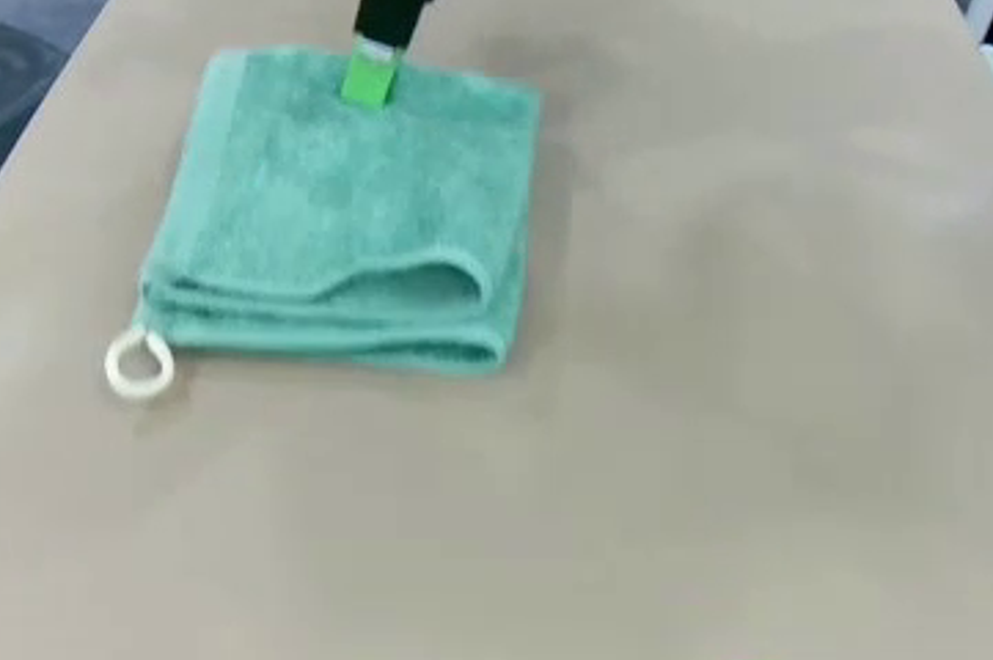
How wide should I open the fingers to get around the mint green towel at [339, 229]?
A) 308mm
B) 160mm
B
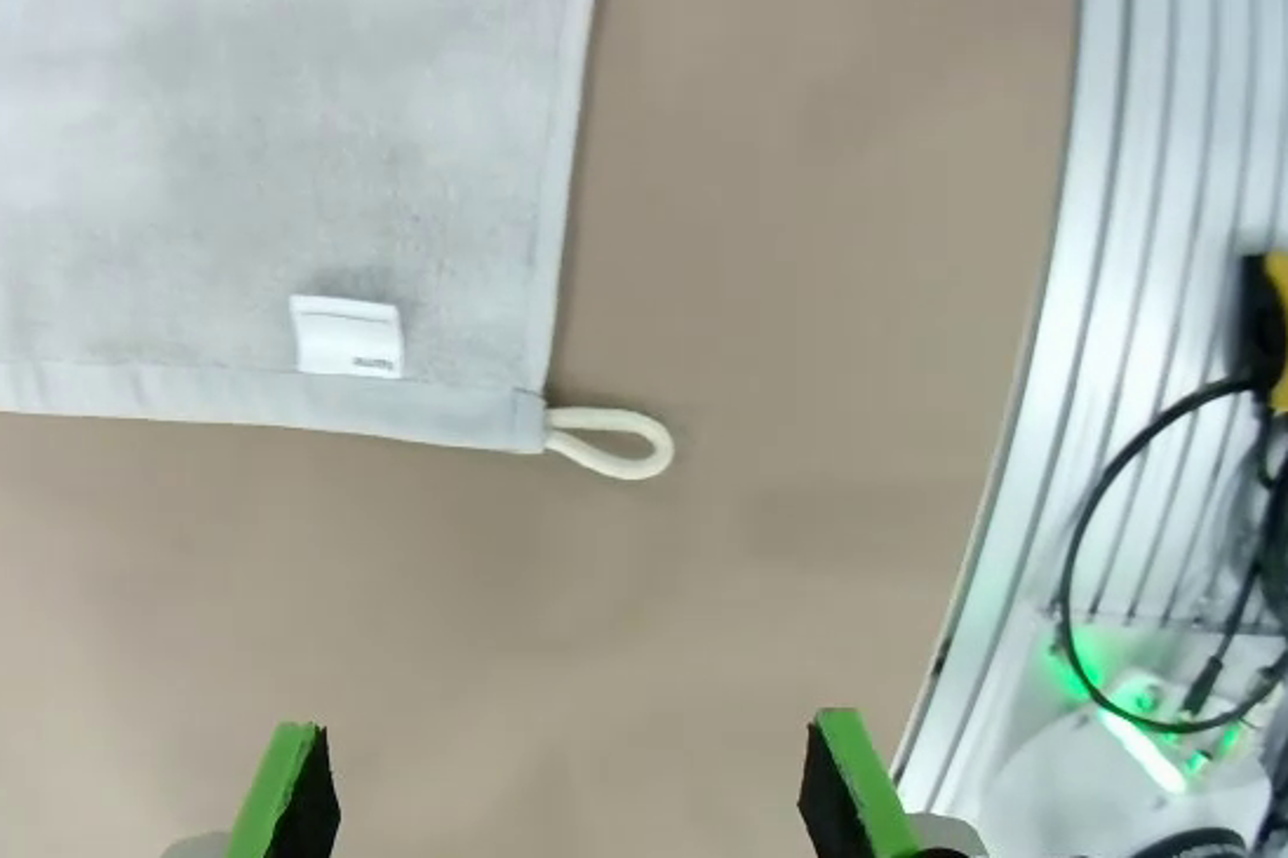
How wide should I open the fingers to get around the small white label?
22mm
